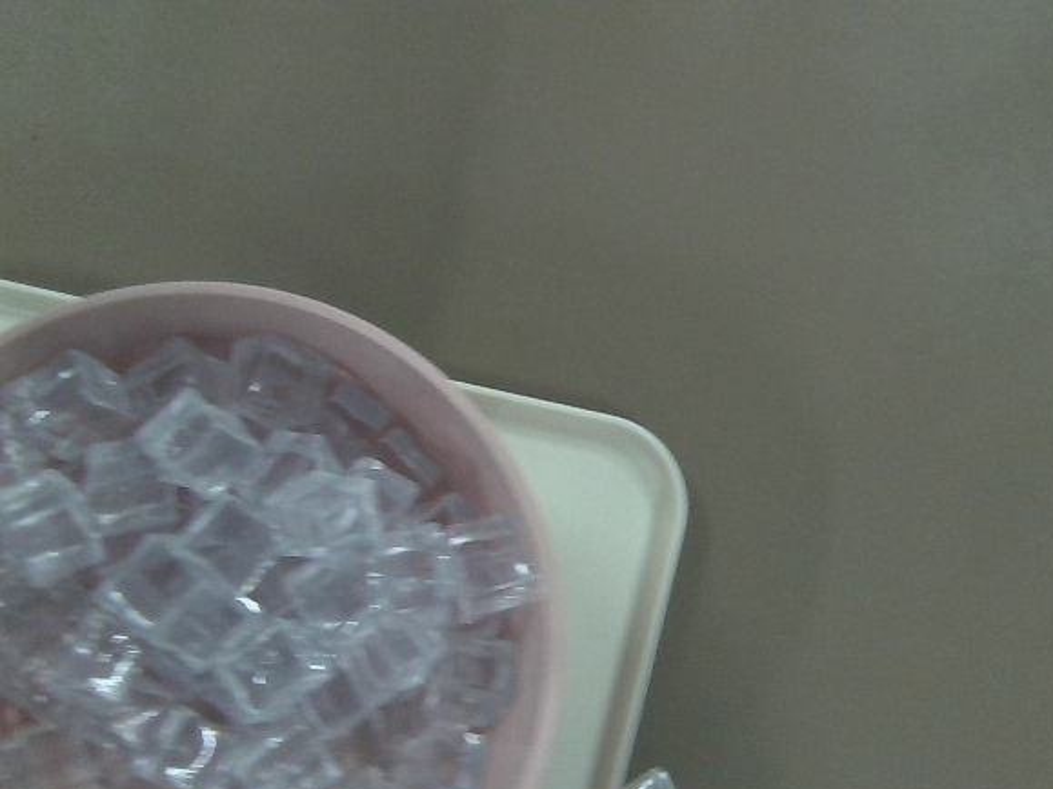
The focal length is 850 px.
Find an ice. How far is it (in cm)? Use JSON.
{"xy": [200, 446], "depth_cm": 24.8}
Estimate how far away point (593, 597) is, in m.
0.310
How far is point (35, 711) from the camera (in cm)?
24.4
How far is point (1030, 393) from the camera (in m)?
0.324
